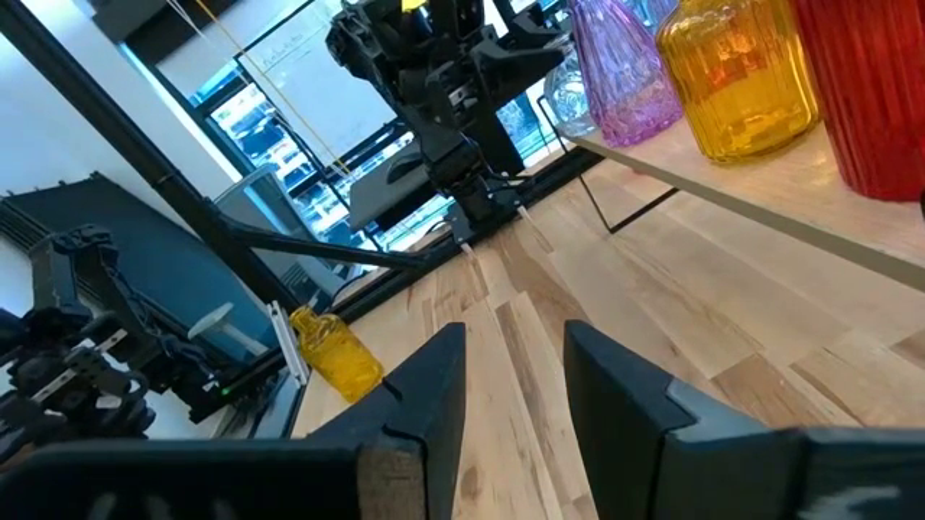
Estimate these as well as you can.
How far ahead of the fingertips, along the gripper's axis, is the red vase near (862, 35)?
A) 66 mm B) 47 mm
A
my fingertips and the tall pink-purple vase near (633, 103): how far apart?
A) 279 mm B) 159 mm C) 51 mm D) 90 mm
A
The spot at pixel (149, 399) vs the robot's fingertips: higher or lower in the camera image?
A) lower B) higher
A
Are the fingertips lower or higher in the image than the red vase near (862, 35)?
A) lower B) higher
A
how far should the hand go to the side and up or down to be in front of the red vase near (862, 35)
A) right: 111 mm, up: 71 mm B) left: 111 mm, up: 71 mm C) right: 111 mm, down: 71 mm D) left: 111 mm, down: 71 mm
A
